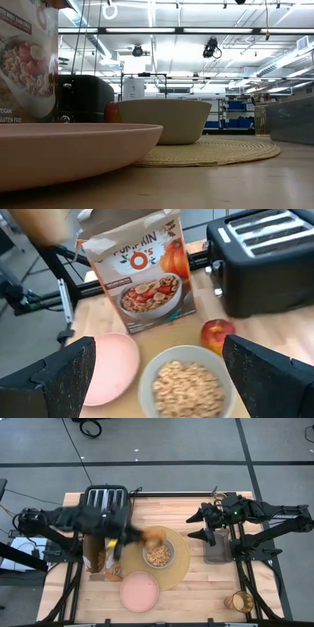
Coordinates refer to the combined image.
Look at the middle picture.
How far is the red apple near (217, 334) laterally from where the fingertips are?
Estimate: 13.8 centimeters right.
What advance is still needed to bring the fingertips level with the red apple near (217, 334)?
Close to 26.6 centimeters.
